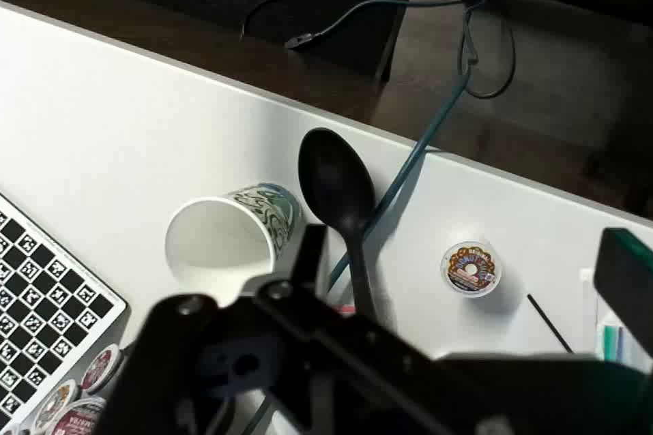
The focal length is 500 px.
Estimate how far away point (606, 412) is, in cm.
8.3
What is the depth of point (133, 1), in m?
1.307
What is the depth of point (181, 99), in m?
0.473
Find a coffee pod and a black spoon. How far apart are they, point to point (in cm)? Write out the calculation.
Coffee pod: at (471, 270), depth ≈ 41.7 cm
Black spoon: at (337, 183), depth ≈ 41.7 cm
Offset across the image ≈ 13.4 cm
Depth offset = 41.7 - 41.7 = 0.0 cm
Total distance = sqrt(offset across the image^2 + depth offset^2) = sqrt(13.4^2 + 0.0^2) = 13.4 cm
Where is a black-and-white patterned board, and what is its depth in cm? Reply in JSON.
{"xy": [10, 298], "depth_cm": 54.9}
